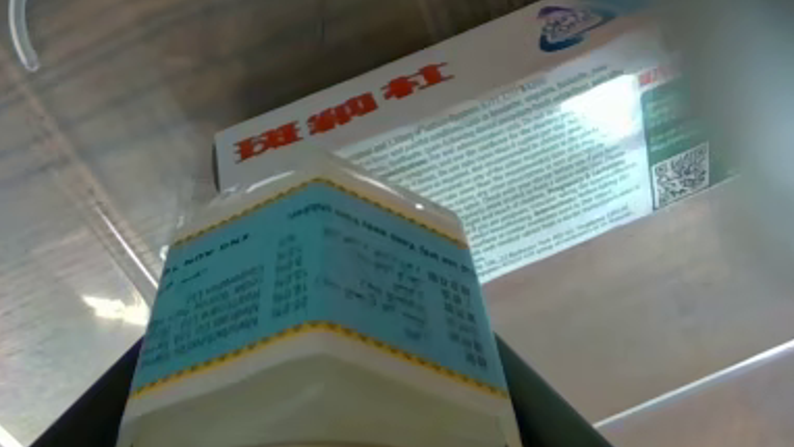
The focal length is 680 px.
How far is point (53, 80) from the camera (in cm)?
15.0
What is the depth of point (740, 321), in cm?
22.1
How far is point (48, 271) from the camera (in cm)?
17.2
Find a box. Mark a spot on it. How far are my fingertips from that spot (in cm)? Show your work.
Where the fingertips would meet: at (319, 366), depth: about 9.5 cm
Box: at (524, 123), depth: about 13.4 cm
Ahead = object depth - fingertip depth = 13.4 - 9.5 = 3.9 cm
Right of the fingertips: about 4.0 cm
Down from the fingertips: about -3.4 cm
Straight-line distance = sqrt(ahead^2 + right^2 + down^2) = sqrt(3.9^2 + 4.0^2 + (-3.4)^2) = 6.5 cm
